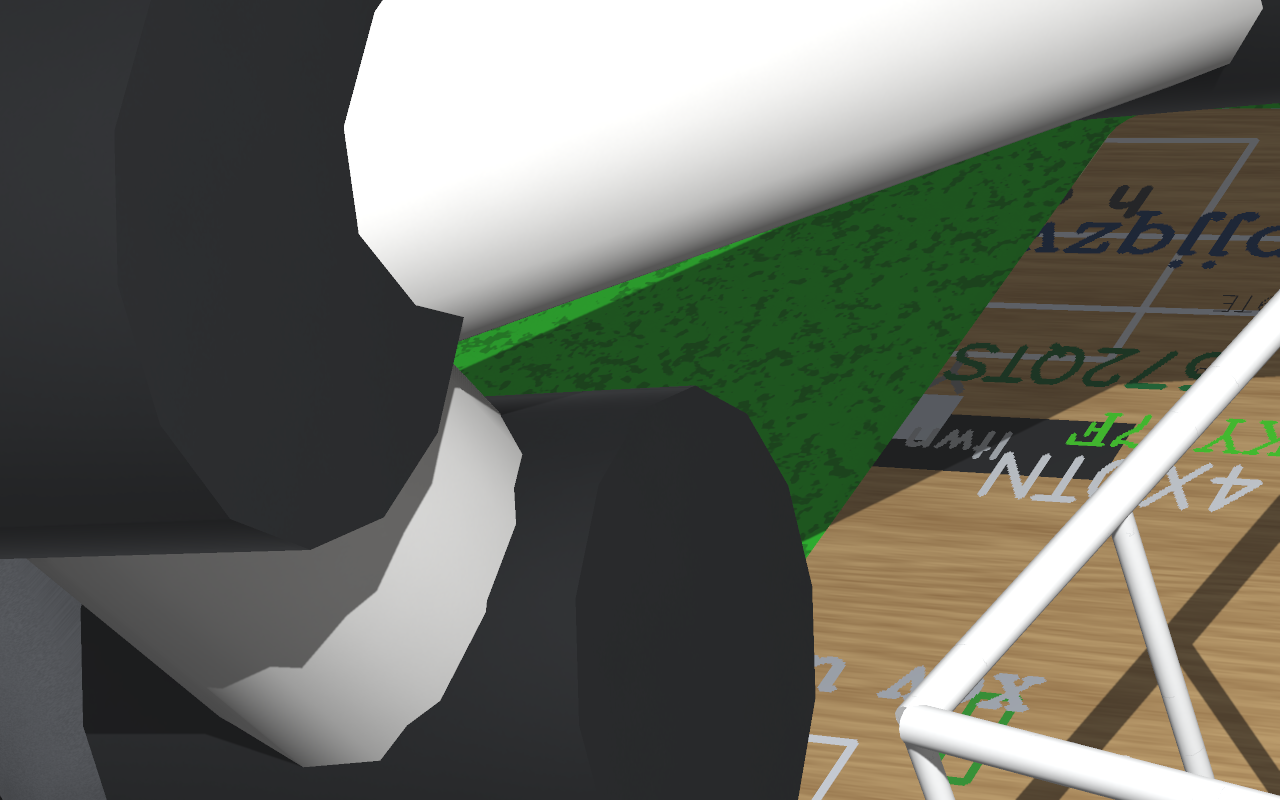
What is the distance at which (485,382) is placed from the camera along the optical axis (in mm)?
1134

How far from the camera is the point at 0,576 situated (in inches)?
35.86

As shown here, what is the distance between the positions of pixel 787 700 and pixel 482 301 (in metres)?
0.146

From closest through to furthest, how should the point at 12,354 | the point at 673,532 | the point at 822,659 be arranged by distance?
the point at 12,354 < the point at 673,532 < the point at 822,659

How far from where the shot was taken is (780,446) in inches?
41.34

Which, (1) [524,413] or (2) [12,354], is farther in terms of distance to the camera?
(1) [524,413]

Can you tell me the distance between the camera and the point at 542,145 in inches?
24.27

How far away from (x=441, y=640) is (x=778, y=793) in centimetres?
9.9

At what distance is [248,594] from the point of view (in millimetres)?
633

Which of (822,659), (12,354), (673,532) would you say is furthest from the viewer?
(822,659)

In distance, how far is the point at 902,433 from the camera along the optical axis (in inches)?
40.55

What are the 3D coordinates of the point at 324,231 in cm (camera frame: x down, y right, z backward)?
(-2.8, -5.2, -59.0)

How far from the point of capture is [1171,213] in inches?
42.57

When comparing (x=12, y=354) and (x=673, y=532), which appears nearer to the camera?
(x=12, y=354)

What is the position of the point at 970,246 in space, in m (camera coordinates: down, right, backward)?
(-0.047, 0.102, -1.108)

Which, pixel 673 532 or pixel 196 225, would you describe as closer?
pixel 196 225

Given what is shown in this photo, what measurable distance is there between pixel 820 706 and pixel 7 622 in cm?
21.0

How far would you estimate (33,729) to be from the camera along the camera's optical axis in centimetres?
93.2

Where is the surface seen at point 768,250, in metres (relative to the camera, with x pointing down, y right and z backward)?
(-0.047, 0.041, -1.146)

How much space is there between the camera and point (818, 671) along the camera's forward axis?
37.40 inches

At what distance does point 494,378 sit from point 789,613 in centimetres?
40.7

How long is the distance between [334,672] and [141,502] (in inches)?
3.92
